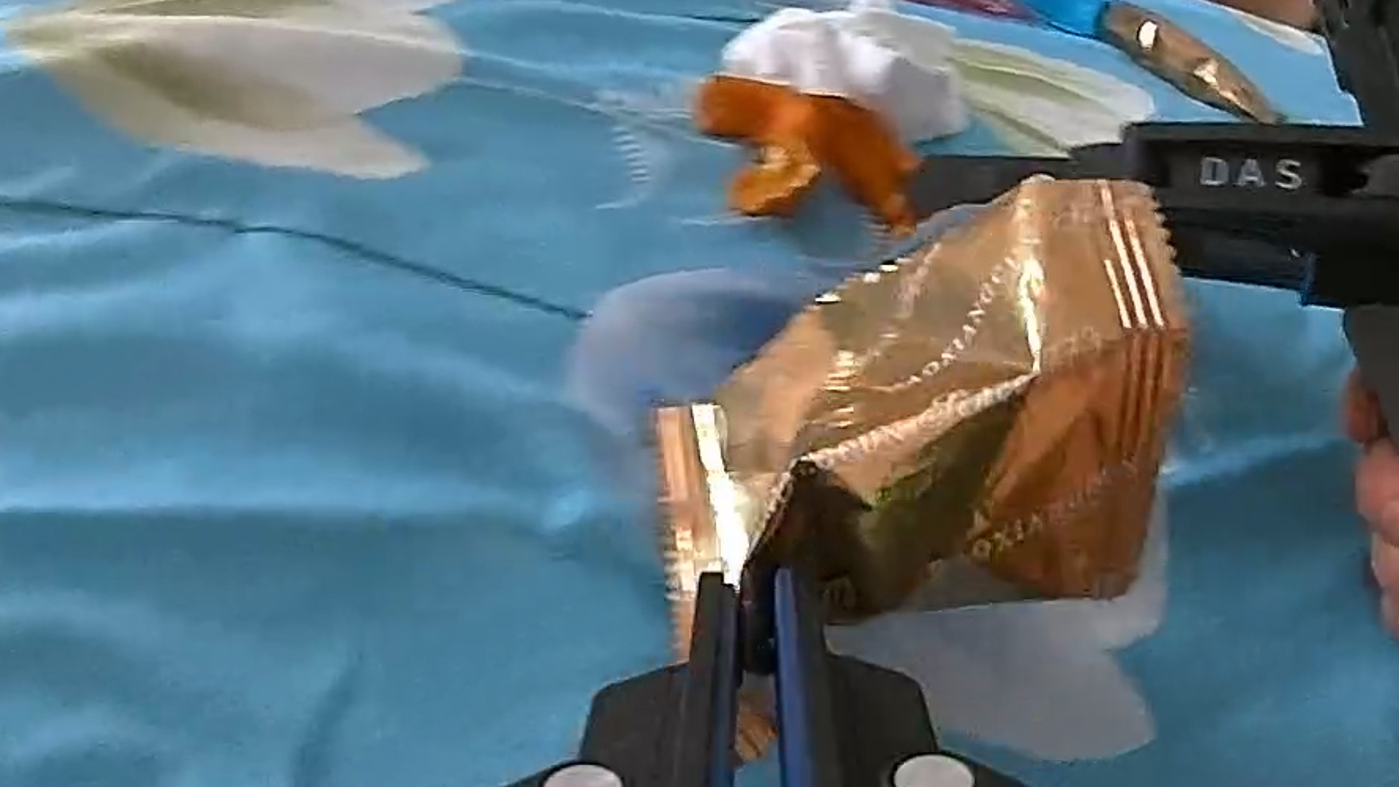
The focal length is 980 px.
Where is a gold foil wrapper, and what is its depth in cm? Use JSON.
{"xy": [955, 432], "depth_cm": 12.6}
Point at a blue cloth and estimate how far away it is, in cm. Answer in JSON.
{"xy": [43, 505], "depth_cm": 13.8}
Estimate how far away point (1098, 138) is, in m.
0.364
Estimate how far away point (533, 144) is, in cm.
25.8
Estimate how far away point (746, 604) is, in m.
0.126
